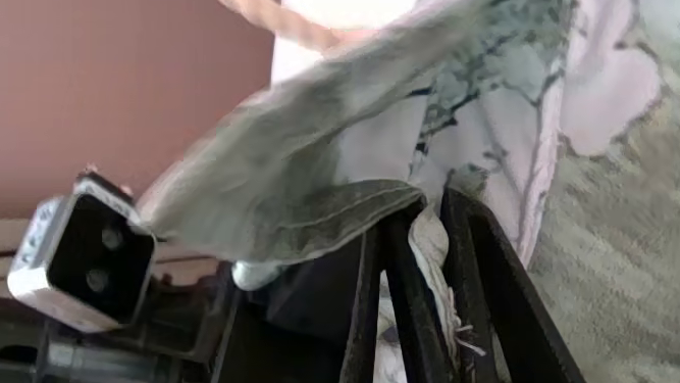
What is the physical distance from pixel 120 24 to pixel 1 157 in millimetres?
394

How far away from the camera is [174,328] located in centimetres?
27.6

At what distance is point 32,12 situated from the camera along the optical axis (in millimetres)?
1451

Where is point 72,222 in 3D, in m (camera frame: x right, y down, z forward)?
(-0.097, 0.011, 0.246)

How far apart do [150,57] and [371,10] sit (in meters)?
0.98

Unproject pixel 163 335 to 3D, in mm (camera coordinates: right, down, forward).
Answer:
(-73, 60, 275)

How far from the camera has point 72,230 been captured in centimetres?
24.5

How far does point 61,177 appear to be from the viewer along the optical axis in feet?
5.12

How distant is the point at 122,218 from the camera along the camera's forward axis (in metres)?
0.26

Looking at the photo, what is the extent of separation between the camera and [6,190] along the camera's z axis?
1516 mm

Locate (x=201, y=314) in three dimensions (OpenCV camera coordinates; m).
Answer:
(-0.058, 0.051, 0.279)

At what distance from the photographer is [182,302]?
27.9cm

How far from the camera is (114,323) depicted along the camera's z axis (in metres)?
0.26

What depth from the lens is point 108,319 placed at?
0.836 ft
